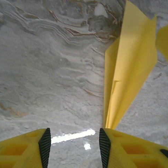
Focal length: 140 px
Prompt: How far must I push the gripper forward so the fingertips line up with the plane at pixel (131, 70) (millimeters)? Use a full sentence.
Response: The forward distance from the fingertips along the tool axis to the plane at pixel (131, 70) is 120 millimetres.

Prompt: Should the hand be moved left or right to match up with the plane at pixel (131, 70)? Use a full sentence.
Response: To center on the plane at pixel (131, 70), the arm must translate right.

